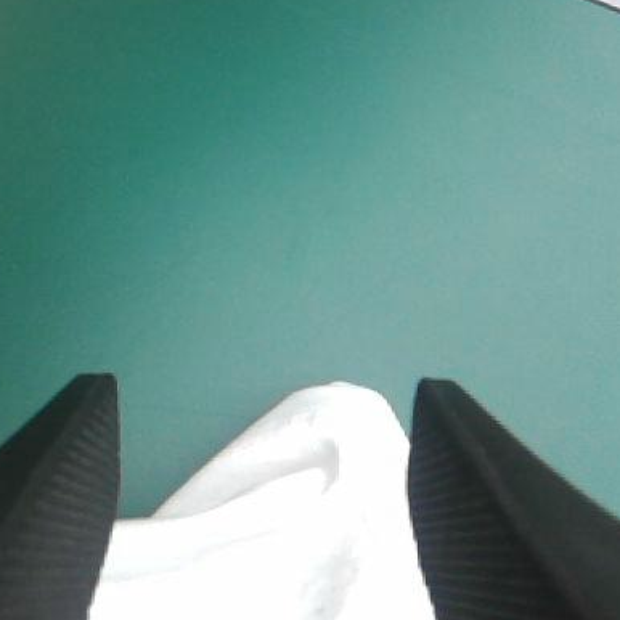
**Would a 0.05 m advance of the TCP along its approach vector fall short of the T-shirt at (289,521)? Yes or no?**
Yes

